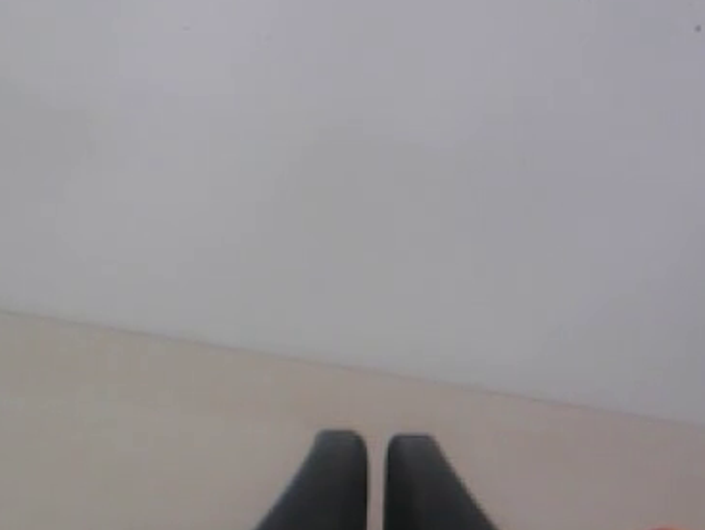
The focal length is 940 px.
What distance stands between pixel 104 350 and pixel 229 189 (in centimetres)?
14.8

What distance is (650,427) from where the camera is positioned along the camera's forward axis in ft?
2.21

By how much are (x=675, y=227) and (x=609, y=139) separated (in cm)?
7.9

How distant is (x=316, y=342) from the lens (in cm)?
71.9

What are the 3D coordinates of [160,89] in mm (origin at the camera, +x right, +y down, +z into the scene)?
(-133, -122, 666)

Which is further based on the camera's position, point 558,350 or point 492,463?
point 558,350

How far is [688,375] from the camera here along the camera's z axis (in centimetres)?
68.1

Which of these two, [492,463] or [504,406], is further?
[504,406]

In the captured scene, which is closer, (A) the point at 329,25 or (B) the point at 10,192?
(A) the point at 329,25

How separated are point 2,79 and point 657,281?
48.4 cm

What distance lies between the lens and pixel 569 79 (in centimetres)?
61.8

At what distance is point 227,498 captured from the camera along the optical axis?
52.8 centimetres

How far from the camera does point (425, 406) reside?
2.195 ft

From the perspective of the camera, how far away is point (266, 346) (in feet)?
2.38

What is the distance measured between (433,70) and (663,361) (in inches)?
10.61

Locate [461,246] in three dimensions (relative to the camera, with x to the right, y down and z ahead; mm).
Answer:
(79, -13, 674)

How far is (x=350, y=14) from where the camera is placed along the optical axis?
62.6 centimetres

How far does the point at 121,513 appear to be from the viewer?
0.51 meters

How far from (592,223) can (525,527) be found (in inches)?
8.83

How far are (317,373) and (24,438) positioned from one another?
0.21 m

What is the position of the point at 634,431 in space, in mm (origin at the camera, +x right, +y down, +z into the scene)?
(201, 118, 664)
